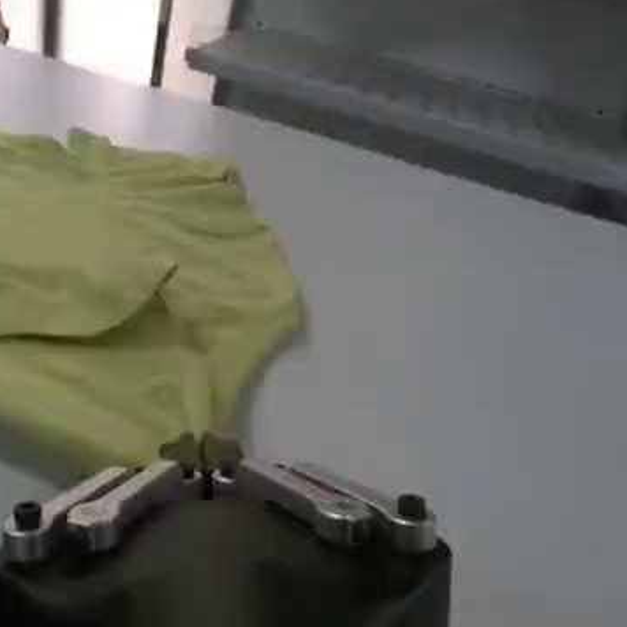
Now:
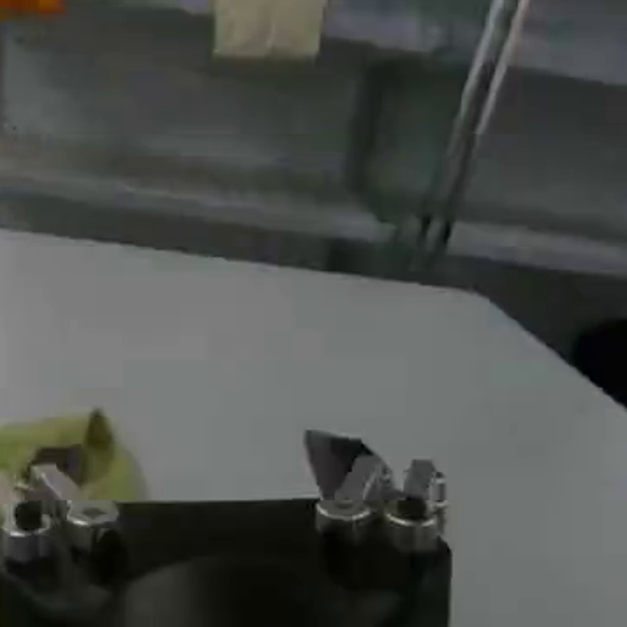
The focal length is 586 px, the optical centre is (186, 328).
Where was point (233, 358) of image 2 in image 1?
[421, 261]
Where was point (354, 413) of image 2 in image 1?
[536, 338]
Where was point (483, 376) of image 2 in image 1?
out of view
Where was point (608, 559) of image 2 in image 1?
out of view
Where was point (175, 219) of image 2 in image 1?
[406, 140]
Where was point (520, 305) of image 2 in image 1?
out of view
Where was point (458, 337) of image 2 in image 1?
out of view
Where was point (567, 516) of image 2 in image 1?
out of view
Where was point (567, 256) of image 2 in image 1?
out of view
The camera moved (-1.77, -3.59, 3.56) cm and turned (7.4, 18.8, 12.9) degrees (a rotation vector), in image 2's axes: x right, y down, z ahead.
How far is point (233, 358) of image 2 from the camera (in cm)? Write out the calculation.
Same point in image 1: (421, 261)
Lens distortion: small
Without the rotation = (421, 261) rotated by (-7.4, -18.8, -12.9) degrees = (207, 313)
Parallax in y = 313 − 358 = -45 px
Pixels from centre = 313 − 328 = -15 px
Depth = (focal length × move down − pixels from centre × move ahead) ÷ parallax = (586 × (-3.59) − (-15) × 3.56) ÷ (-45) = (-2103.74 − (-53.4)) ÷ (-45) = -2050.34 ÷ (-45) = 45.6 cm
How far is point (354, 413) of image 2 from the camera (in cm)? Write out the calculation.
Same point in image 1: (536, 338)
Lens distortion: small
Without the rotation = (536, 338) rotated by (-7.4, -18.8, -12.9) degrees = (315, 359)
Parallax in y = 359 − 413 = -54 px
Pixels from centre = 359 − 328 = 31 px
Depth = (focal length × move down − pixels from centre × move ahead) ÷ parallax = (586 × (-3.59) − 31 × 3.56) ÷ (-54) = (-2103.74 − 110.36) ÷ (-54) = -2214.1 ÷ (-54) = 41.0 cm
